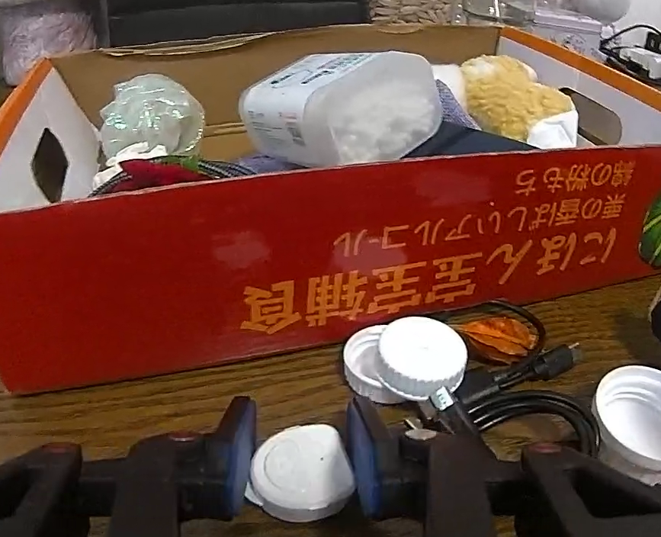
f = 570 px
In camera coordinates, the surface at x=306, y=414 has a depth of 179 mm.
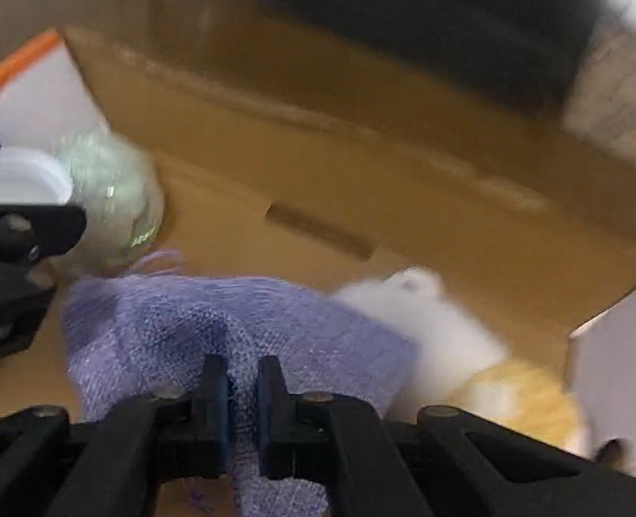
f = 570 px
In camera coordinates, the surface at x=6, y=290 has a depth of 112 mm.
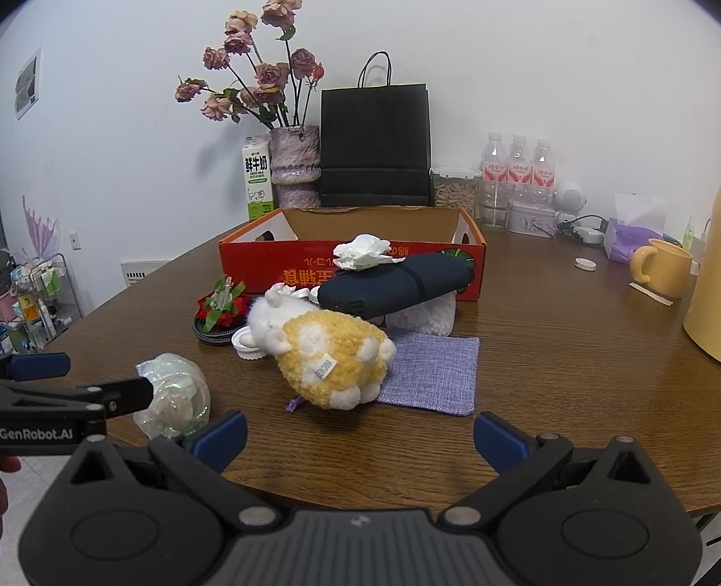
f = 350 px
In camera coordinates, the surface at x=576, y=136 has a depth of 705 mm.
